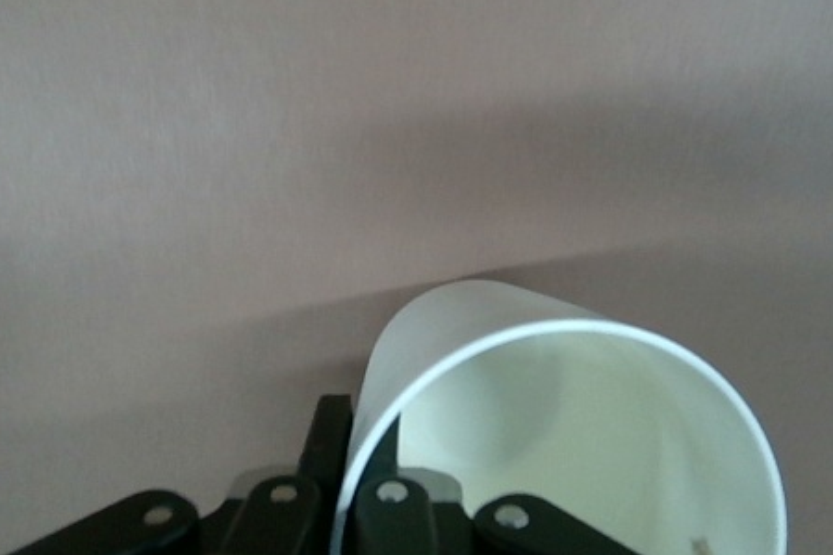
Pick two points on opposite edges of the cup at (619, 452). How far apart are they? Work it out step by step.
Real size: about 8.0 cm
Opposite edges: (349, 454), (770, 452)
Size in pixels = sqrt((770 - 349)^2 + (454 - 452)^2) = 421 px
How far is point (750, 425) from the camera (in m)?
0.14
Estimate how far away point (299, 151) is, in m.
0.20
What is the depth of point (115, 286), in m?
0.20
